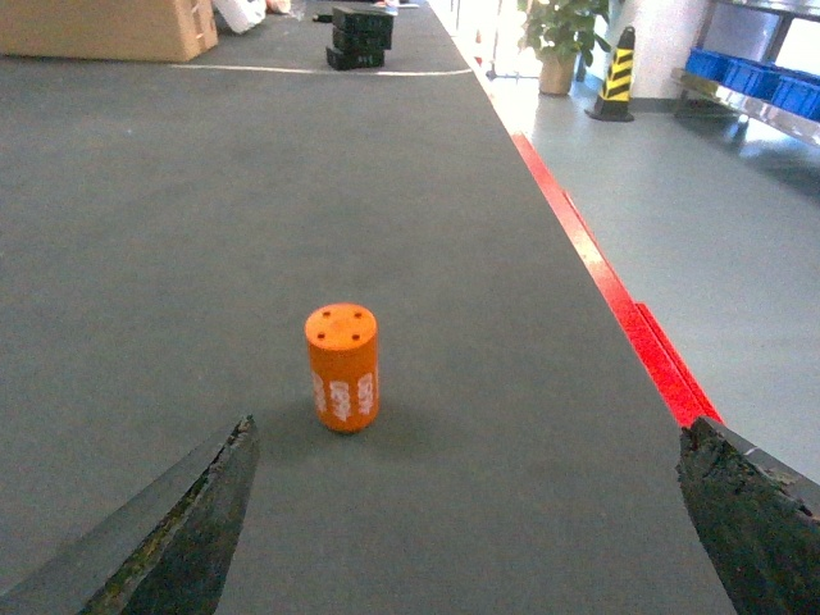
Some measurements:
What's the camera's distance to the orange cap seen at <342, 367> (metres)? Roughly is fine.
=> It's roughly 0.31 metres from the lens.
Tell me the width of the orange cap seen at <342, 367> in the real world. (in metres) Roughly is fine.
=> Somewhere near 0.04 metres.
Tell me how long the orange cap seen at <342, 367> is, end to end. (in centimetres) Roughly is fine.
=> I'd say 9 centimetres.
